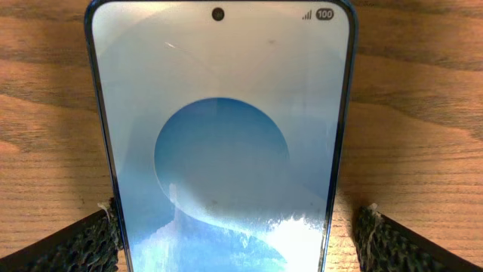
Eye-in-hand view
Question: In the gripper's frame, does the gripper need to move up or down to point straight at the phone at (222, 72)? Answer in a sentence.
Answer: In the gripper's frame, pointing straight at the phone at (222, 72) requires the gripper to move up.

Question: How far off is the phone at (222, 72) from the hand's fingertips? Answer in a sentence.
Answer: The Euclidean distance from the gripper fingertips to the phone at (222, 72) is 0.057 m.

